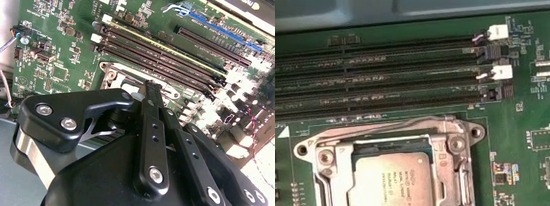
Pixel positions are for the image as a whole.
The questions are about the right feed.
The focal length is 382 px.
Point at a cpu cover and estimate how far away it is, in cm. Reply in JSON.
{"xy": [458, 189], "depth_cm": 20.2}
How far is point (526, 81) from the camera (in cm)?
20.8
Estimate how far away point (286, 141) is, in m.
0.205
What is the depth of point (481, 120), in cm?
20.7
